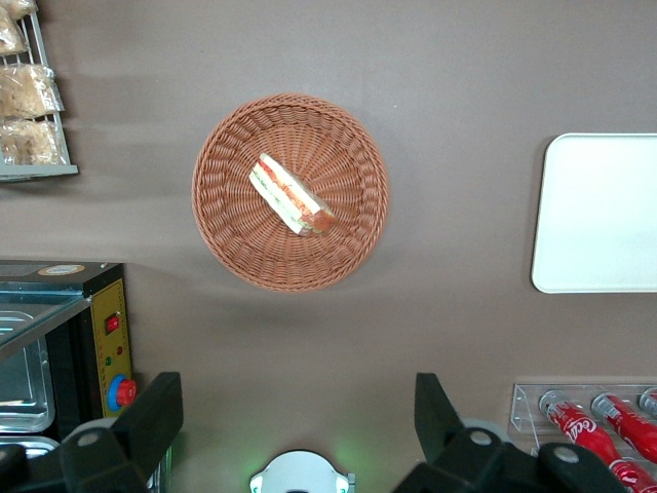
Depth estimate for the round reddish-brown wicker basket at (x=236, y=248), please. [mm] 637 mm
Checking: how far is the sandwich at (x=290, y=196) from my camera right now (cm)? 54.6 cm
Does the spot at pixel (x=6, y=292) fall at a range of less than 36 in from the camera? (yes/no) Yes
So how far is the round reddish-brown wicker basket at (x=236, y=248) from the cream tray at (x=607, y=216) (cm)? 61.3 cm
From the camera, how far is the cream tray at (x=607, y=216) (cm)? 65.7 cm
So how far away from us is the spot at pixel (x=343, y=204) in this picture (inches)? 25.0 in
